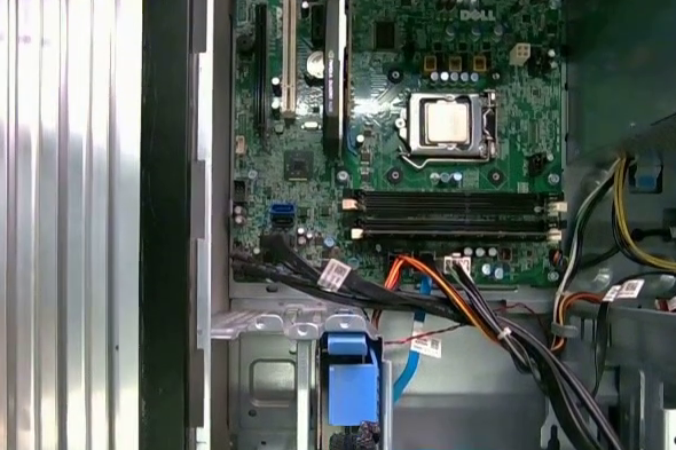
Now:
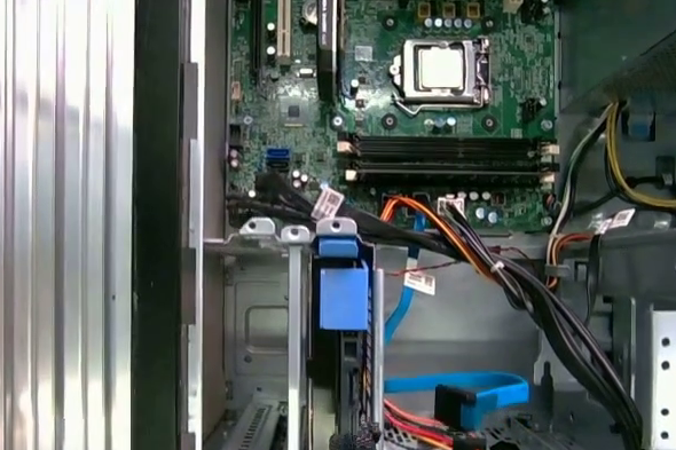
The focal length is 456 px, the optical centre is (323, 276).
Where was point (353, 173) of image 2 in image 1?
[359, 232]
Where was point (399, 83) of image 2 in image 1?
[405, 136]
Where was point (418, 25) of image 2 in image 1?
[424, 78]
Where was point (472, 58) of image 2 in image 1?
[479, 112]
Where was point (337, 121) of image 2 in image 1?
[342, 176]
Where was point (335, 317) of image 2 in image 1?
[343, 412]
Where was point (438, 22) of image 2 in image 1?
[444, 75]
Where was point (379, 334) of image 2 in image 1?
[388, 425]
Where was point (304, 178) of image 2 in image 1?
[309, 234]
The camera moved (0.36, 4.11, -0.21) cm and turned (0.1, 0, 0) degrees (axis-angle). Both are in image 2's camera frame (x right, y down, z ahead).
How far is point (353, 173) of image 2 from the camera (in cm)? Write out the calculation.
Match in image 1: (359, 232)
Lens distortion: small
Corrected for the turn = (359, 232) rotated by (-0.1, 0, 0) degrees = (359, 233)
Parallax in y = 233 - 173 = 60 px
Pixels from centre = 233 - 276 = -43 px
Depth = (focal length * move down - pixels from centre * move ahead) / parallax = (456 * 4.11 - (-43) * (-0.21)) / 60 = (1874.16 - 9.03) / 60 = 1865.13 / 60 = 31.1 cm
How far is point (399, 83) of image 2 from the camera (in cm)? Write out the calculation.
Match in image 1: (405, 136)
Lens distortion: small
Corrected for the turn = (405, 136) rotated by (-0.1, 0, 0) degrees = (405, 137)
Parallax in y = 137 - 83 = 54 px
Pixels from centre = 137 - 276 = -139 px
Depth = (focal length * move down - pixels from centre * move ahead) / parallax = (456 * 4.11 - (-139) * (-0.21)) / 54 = (1874.16 - 29.19) / 54 = 1844.97 / 54 = 34.2 cm
